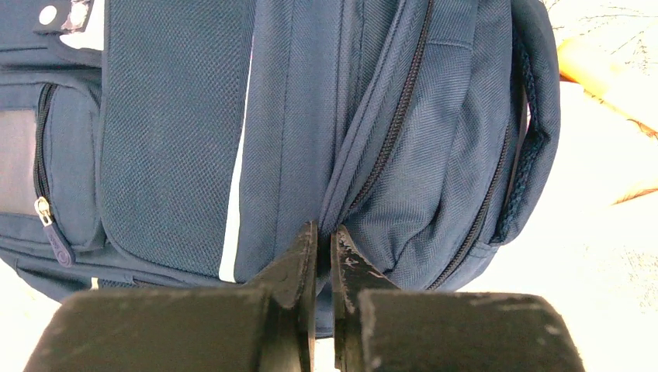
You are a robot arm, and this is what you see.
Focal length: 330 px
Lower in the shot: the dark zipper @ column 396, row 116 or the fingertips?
The fingertips
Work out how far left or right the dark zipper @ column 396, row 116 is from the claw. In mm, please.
Right by 29 millimetres
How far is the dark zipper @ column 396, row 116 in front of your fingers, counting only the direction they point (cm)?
2.9 centimetres
